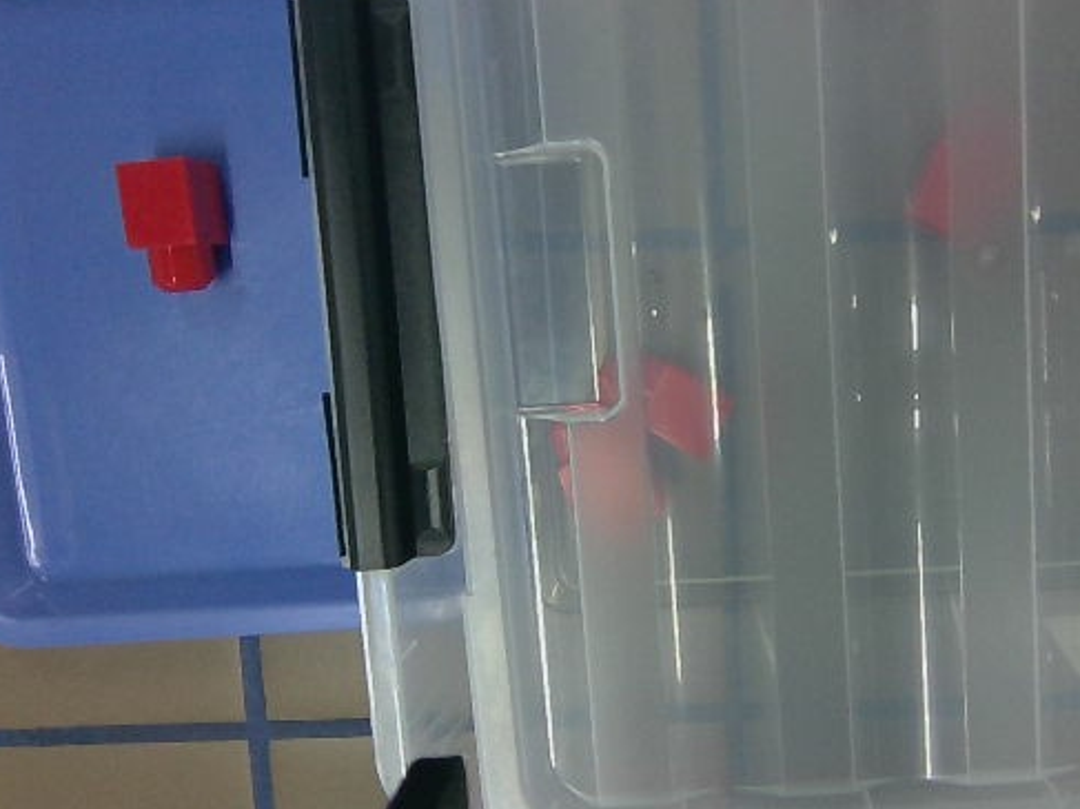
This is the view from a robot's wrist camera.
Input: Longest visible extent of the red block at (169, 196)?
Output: Approx. 59 mm.
